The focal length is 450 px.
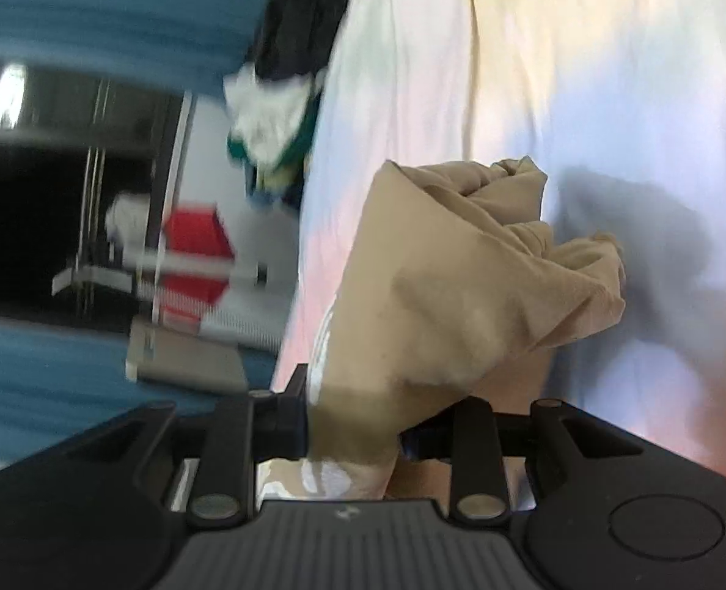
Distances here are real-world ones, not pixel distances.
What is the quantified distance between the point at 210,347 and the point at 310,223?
885 mm

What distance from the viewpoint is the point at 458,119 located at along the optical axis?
14.27 inches

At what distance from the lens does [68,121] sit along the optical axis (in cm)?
143.4

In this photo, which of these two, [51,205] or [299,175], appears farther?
[51,205]

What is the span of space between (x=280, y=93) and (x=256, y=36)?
21.7 cm

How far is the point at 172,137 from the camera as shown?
5.018 feet

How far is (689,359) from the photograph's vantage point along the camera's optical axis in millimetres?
175

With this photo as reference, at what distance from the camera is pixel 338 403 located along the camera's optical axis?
99mm

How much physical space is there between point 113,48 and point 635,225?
1621 mm

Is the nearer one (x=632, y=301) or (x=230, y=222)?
(x=632, y=301)

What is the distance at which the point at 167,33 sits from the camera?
127.3 cm

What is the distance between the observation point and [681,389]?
176 millimetres

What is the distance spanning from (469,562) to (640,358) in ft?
0.657

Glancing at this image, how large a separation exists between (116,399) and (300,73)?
155.0 cm

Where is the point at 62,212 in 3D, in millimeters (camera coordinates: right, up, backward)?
(-1343, 351, -1685)

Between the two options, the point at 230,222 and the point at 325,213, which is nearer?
the point at 325,213

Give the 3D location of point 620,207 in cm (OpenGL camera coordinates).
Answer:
(14.4, 4.7, -22.1)

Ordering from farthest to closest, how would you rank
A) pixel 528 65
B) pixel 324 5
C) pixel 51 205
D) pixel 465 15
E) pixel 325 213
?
pixel 51 205, pixel 324 5, pixel 325 213, pixel 465 15, pixel 528 65

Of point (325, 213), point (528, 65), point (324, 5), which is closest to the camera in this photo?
point (528, 65)

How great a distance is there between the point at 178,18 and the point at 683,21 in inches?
62.45

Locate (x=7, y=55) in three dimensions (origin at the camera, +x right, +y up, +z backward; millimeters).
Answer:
(-1237, 812, -1043)

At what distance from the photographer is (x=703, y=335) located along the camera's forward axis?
0.554ft

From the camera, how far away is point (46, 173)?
156.2cm
